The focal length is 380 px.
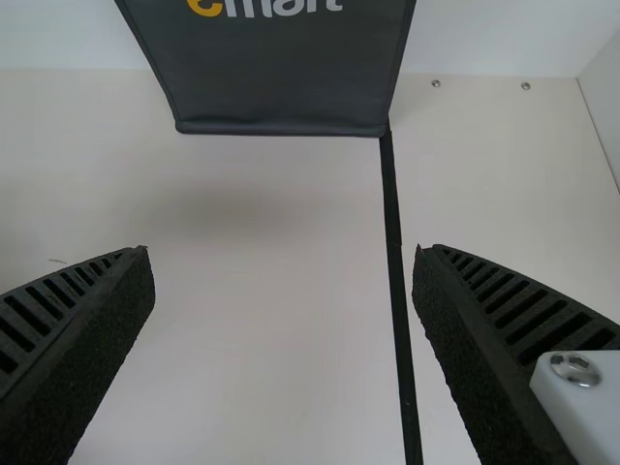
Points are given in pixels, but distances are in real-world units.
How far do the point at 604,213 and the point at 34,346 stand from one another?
602mm

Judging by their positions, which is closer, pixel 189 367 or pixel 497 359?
pixel 497 359

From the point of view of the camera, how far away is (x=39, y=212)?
1.555 ft

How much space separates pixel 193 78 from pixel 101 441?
401 mm

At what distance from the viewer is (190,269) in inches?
17.61

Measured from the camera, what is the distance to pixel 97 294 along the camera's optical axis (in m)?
0.086

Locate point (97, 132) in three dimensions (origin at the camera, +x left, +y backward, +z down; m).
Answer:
(0.299, -0.528, -0.140)

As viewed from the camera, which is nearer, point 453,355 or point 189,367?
point 453,355

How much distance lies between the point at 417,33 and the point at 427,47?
31mm

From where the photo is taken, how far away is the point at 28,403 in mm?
61

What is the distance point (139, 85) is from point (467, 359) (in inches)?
24.30

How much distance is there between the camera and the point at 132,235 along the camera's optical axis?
1.522ft

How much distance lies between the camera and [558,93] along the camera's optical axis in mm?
572

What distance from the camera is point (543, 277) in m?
0.450

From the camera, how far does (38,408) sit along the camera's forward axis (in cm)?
6.3

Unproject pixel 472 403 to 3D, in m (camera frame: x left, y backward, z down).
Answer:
(-0.033, -0.077, 0.035)

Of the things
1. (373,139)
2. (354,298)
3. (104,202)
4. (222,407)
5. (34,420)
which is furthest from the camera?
(373,139)

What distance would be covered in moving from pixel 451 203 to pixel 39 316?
47.9 cm

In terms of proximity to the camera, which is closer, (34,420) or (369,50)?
(34,420)

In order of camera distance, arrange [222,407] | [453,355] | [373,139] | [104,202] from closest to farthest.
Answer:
[453,355] → [222,407] → [104,202] → [373,139]

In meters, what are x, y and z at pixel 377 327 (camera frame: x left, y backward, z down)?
(-0.074, -0.423, 0.107)

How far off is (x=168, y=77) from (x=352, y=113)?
0.230 metres

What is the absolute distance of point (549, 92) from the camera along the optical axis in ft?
1.877
